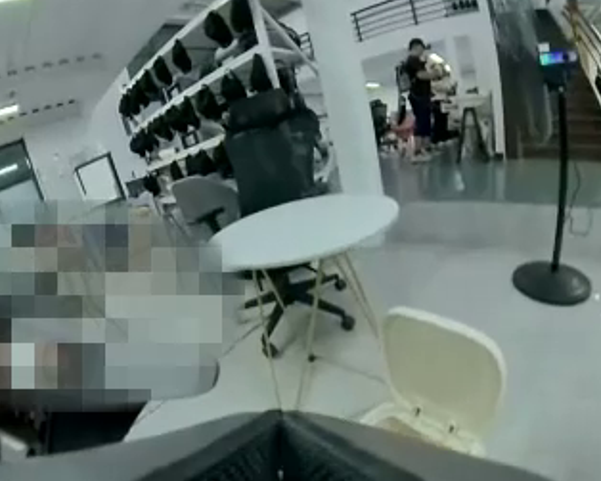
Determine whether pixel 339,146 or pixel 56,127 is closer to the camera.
Pixel 339,146.
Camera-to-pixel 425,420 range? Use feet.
Approximately 1.3 feet.
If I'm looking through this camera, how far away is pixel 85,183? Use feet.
Approximately 7.3 feet.
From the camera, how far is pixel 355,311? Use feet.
Approximately 4.6 feet.
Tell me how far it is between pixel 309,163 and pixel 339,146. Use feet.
Approximately 2.1 feet.
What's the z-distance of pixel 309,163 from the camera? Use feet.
Approximately 4.6 feet.
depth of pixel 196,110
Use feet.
Approximately 6.2 feet.
